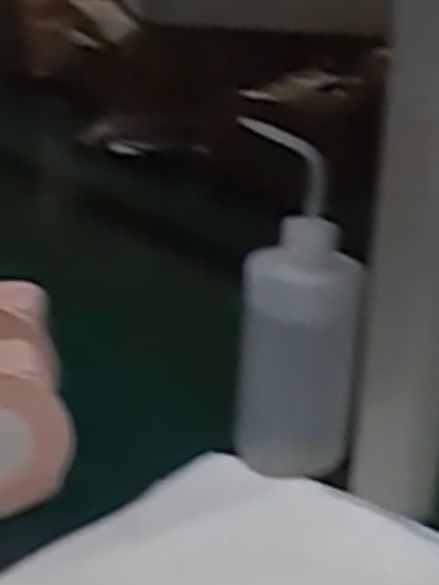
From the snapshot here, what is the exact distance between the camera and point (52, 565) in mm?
559

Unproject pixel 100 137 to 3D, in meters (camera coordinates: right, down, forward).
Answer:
(-0.159, -0.207, 1.383)

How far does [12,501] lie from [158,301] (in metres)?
0.648

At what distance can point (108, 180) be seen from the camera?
1.262 m

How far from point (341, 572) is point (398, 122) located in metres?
0.251

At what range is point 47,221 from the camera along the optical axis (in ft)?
3.987

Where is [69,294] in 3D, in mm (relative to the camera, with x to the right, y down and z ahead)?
(-184, 5, 1235)

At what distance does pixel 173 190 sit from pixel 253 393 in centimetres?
62.4

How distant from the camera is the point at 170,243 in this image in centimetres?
122.6

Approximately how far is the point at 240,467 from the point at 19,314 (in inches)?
6.94

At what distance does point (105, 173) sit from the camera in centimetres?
128.1

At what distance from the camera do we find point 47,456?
596 millimetres

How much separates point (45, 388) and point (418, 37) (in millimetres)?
284

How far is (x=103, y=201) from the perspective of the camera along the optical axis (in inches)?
48.29

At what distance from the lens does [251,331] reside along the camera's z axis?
0.618 meters

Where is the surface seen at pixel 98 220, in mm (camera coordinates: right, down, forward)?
(-144, -85, 1219)

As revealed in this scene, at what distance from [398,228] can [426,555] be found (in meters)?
0.186

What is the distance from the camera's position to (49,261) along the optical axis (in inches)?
48.50
